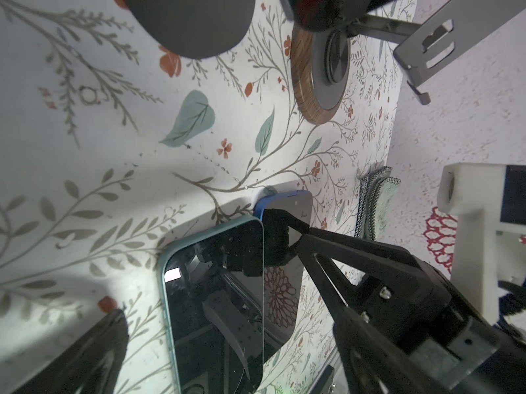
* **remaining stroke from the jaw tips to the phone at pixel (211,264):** 0.03m.
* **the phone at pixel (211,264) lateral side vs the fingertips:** Left.
